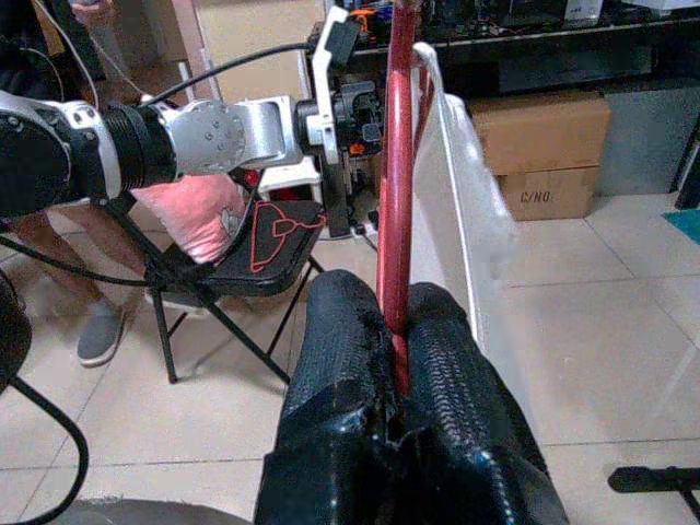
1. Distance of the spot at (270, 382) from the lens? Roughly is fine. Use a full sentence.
Looking through the camera, the spot at (270, 382) is about 115 cm away.
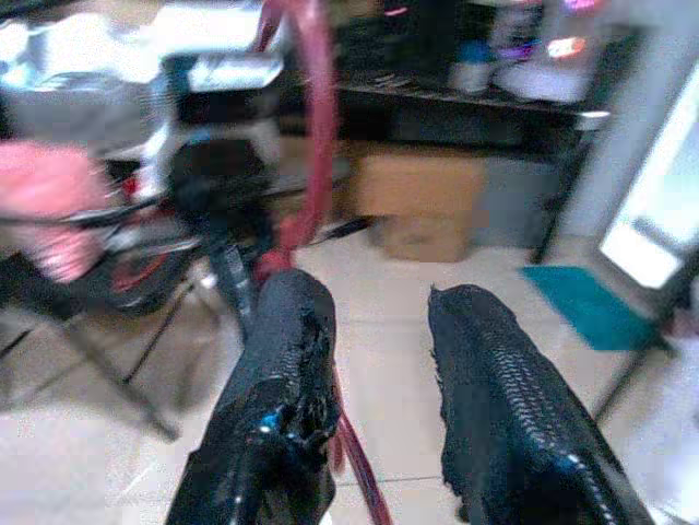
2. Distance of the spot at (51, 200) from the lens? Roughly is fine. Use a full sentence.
Looking through the camera, the spot at (51, 200) is about 82 cm away.
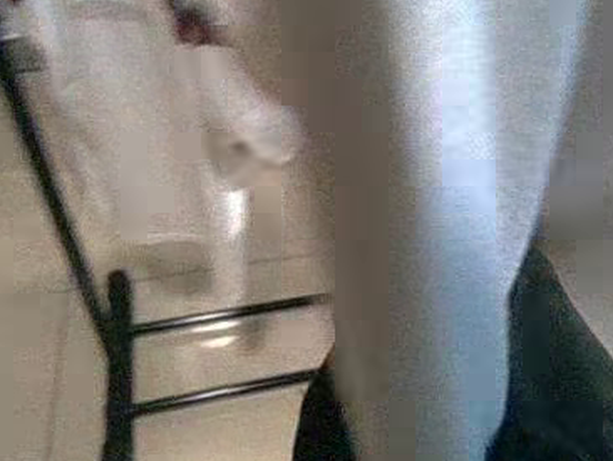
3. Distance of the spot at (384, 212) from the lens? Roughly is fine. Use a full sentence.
Looking through the camera, the spot at (384, 212) is about 7 cm away.
